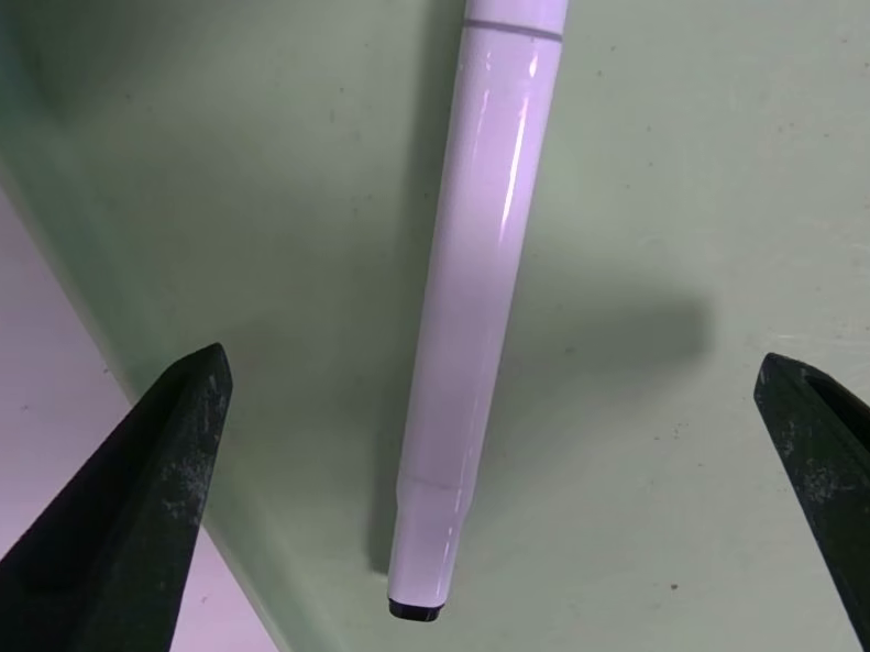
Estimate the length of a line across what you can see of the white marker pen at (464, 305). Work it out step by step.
True size ~ 1.6 cm
Edges: (425, 300), (510, 313)
Apparent size = sqrt((510 - 425)**2 + (313 - 300)**2) = 86 px
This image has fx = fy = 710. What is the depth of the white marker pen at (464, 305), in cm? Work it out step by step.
Distance = focal length * true size / apparent size = 710 * 1.6 / 86 = 13.2 cm
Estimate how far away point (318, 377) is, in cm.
14.9
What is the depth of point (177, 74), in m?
0.127
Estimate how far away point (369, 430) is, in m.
0.153
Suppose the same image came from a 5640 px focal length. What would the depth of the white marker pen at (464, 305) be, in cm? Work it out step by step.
Distance = focal length * true size / apparent size = 5640 * 1.6 / 86 = 104.9 cm
